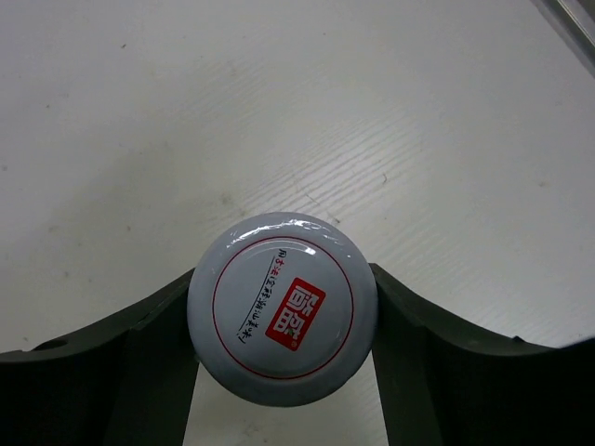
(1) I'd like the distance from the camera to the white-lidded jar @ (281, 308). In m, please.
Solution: Somewhere near 0.106 m.
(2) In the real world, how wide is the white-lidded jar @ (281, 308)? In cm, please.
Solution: Probably around 5.7 cm.
